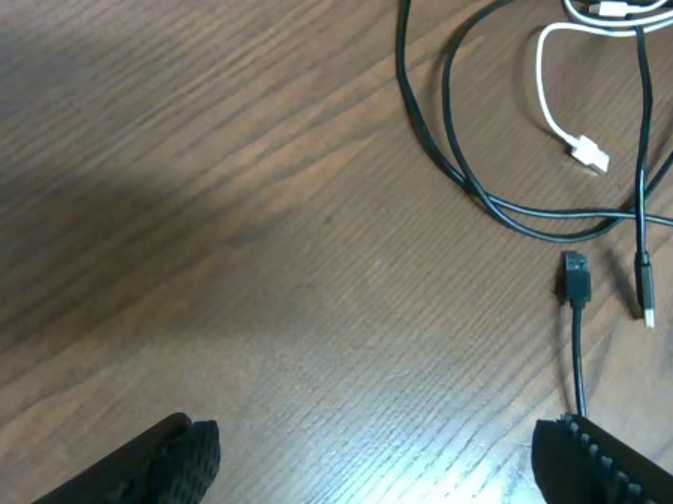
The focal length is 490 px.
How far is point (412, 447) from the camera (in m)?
0.254
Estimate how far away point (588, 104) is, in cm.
32.0
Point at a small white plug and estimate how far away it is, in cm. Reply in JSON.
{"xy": [586, 152], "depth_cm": 31.1}
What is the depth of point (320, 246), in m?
0.265
